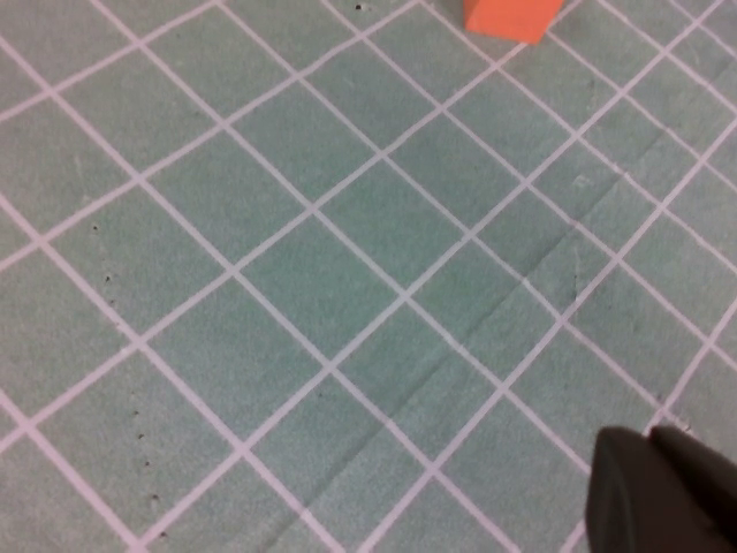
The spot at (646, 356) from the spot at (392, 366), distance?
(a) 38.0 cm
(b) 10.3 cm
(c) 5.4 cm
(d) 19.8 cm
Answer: b
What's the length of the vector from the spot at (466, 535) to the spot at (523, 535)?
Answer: 2.0 cm.
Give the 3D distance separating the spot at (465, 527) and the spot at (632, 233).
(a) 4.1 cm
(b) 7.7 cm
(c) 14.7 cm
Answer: c
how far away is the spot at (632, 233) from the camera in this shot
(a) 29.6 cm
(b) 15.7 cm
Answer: a
